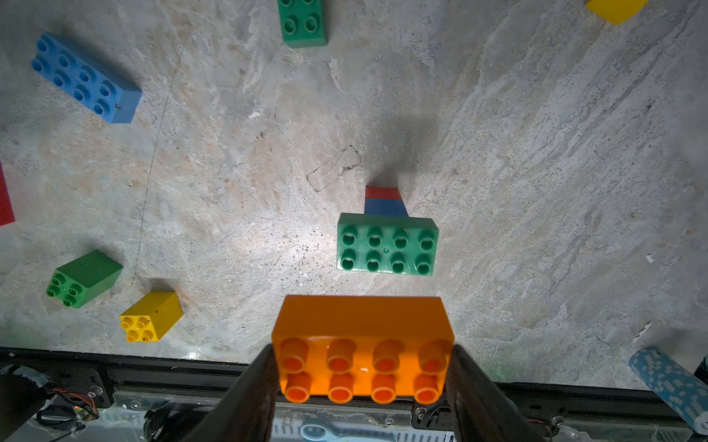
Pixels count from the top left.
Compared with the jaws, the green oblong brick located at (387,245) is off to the right.
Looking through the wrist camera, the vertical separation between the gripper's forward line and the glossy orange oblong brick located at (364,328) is 17 mm up.
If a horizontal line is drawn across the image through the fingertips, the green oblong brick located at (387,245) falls above it.
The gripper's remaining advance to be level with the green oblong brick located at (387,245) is 71 mm.
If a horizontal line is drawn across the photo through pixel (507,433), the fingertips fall above it.
